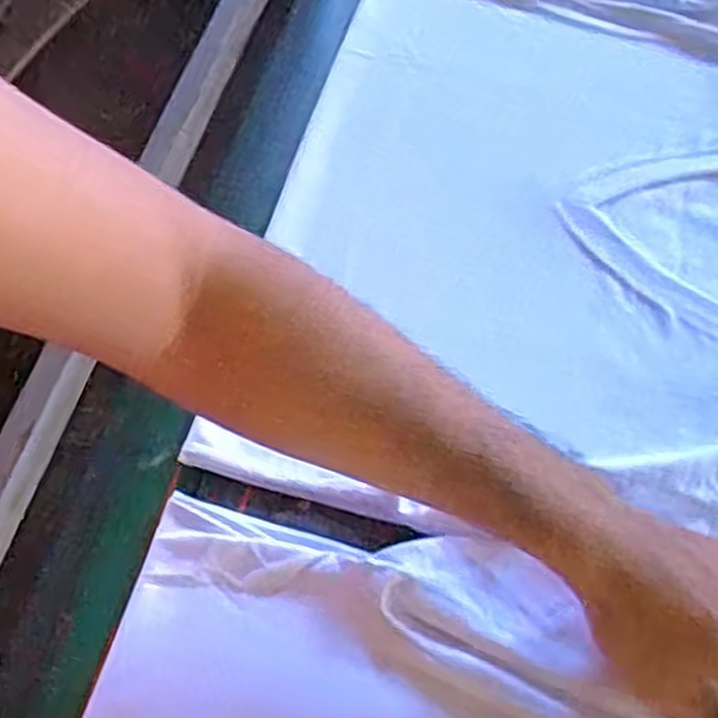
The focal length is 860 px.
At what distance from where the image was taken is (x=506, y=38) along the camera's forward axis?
0.749 metres

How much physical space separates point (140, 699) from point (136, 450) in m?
0.153

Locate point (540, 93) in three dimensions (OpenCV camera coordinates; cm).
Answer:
(14.9, -21.9, 72.2)

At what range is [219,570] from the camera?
1.636ft

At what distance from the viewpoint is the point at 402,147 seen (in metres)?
0.691

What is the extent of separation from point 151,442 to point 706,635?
0.336 meters

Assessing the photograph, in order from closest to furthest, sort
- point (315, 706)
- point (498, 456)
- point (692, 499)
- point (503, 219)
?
1. point (498, 456)
2. point (315, 706)
3. point (692, 499)
4. point (503, 219)

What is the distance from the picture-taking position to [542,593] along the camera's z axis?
486 millimetres

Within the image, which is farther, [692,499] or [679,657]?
[692,499]

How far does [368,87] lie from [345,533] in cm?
38.4

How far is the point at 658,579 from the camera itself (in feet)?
1.339

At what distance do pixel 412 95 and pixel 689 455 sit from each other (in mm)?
369

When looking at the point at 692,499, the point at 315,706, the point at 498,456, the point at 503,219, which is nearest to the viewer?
the point at 498,456

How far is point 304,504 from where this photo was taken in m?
0.529

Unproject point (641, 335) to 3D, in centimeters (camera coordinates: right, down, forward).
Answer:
(19.4, -1.6, 59.6)

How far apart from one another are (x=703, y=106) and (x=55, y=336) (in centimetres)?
56.1

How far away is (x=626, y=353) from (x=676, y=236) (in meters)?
0.111

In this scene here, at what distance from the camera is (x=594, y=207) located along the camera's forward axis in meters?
0.651

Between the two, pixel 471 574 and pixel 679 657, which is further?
pixel 471 574

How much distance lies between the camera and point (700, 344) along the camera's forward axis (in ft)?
1.942

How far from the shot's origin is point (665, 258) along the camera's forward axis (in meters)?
0.626

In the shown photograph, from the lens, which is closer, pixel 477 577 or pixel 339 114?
pixel 477 577

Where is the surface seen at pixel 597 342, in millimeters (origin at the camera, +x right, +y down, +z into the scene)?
(163, -11, 594)
